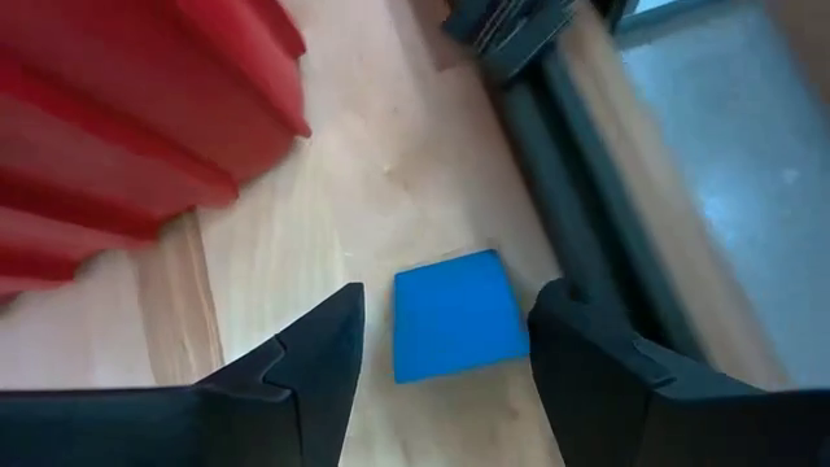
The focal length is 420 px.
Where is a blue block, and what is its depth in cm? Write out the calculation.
Location: (453, 315)
Edges: (393, 330), (515, 300)
Apparent size = sqrt((515 - 393)^2 + (330 - 300)^2) = 126 px
Actual size ≈ 3.3 cm
Distance from the camera = focal length * actual size / apparent size = 420 * 3.3 / 126 = 11.0 cm
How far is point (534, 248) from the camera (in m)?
0.12
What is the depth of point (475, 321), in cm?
10.7
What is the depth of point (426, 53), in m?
0.15
